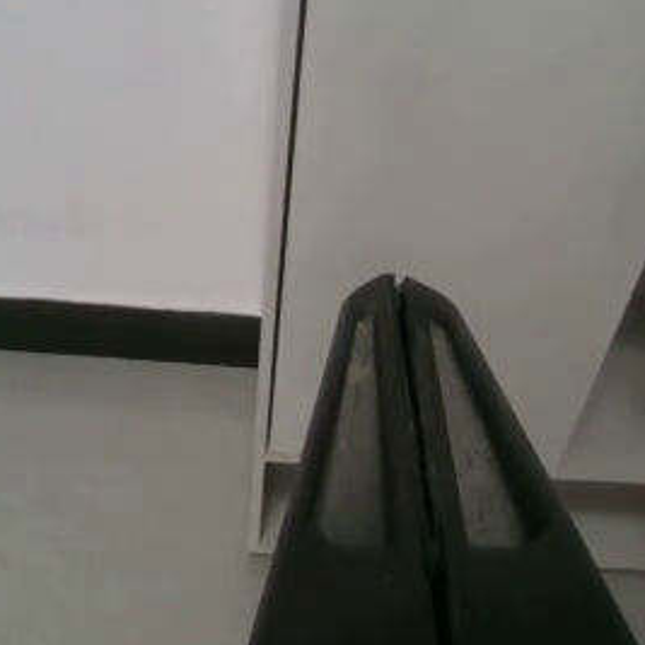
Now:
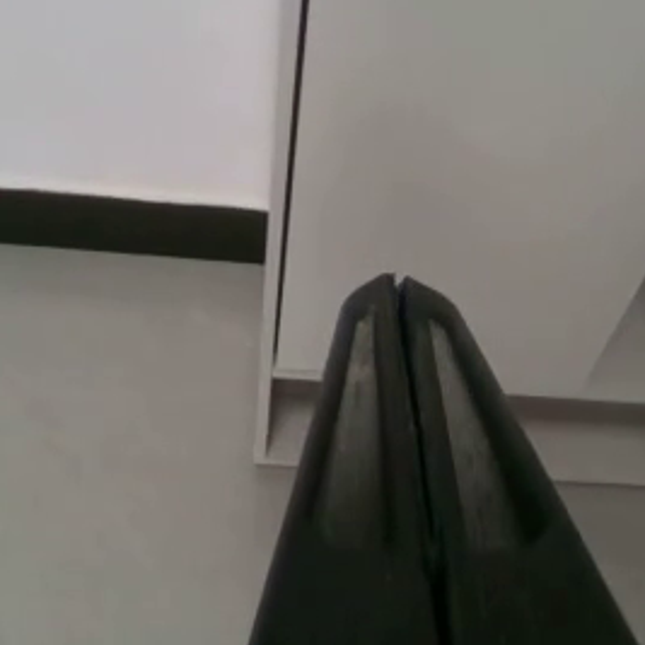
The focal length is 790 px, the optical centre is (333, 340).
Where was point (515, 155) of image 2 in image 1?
[480, 248]
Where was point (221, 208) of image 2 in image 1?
[219, 315]
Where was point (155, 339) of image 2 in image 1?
[153, 436]
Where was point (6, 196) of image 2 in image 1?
[16, 305]
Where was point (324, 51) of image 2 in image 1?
[311, 160]
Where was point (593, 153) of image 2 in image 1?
[548, 244]
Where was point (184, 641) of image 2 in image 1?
out of view
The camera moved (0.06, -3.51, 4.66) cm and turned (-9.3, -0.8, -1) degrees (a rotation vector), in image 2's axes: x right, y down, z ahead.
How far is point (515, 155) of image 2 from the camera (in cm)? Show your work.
Match in image 1: (480, 248)
Lens distortion: small
With the camera's turn undone = (480, 248) rotated by (9.3, 0.8, 1) degrees = (499, 117)
Parallax in y = 117 - 155 = -38 px
Pixels from centre = 117 - 340 = -223 px
Depth = (focal length * move down - pixels from centre * move ahead) / parallax = (790 * (-3.51) - (-223) * 4.66) / (-38) = (-2772.9 - (-1039.18)) / (-38) = -1733.72 / (-38) = 45.6 cm
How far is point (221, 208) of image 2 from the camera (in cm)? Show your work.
Match in image 1: (219, 315)
Lens distortion: small
With the camera's turn undone = (219, 315) rotated by (9.3, 0.8, 1) degrees = (230, 183)
Parallax in y = 183 - 208 = -25 px
Pixels from centre = 183 - 340 = -157 px
Depth = (focal length * move down - pixels from centre * move ahead) / parallax = (790 * (-3.51) - (-157) * 4.66) / (-25) = (-2772.9 - (-731.62)) / (-25) = -2041.28 / (-25) = 81.7 cm
